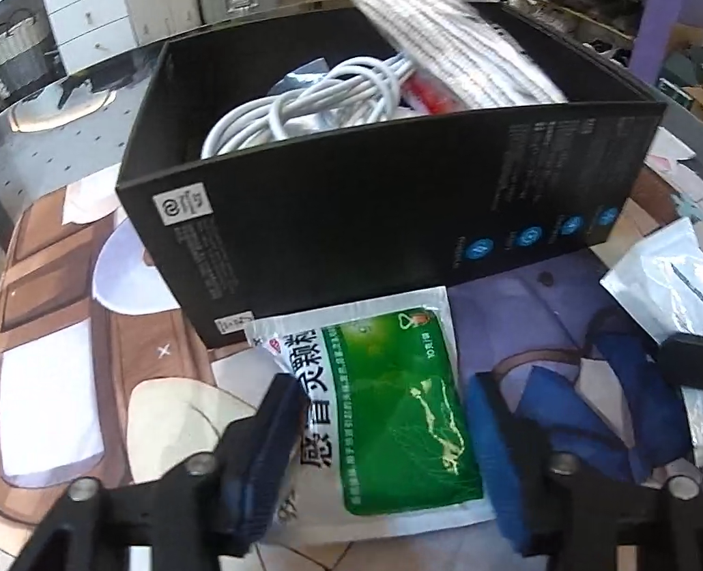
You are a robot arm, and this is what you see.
the printed mat at <66, 408> distance from viewpoint (centimeters) = 12.9
proximity winner the green packet at <388, 422> vs the spot at pixel <626, 18> = green packet at <388, 422>
farther from camera (the spot at pixel <616, 31> vs the black box at <388, 211>) = spot at pixel <616, 31>
